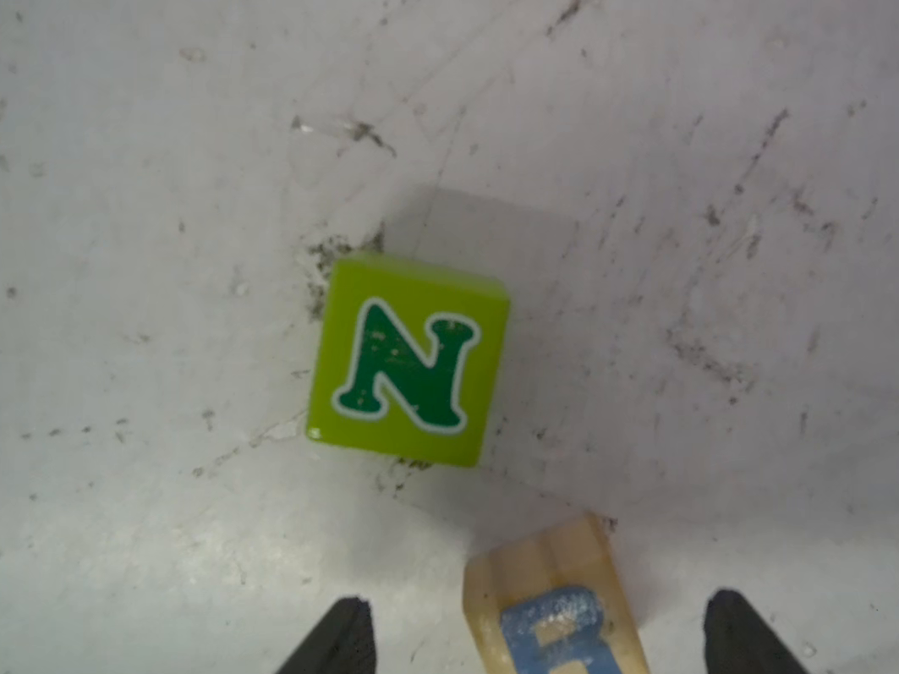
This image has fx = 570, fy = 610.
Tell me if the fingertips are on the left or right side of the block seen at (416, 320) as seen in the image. right
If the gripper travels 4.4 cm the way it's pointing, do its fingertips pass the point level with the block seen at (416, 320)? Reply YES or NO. YES
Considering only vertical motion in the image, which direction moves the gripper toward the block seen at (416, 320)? up
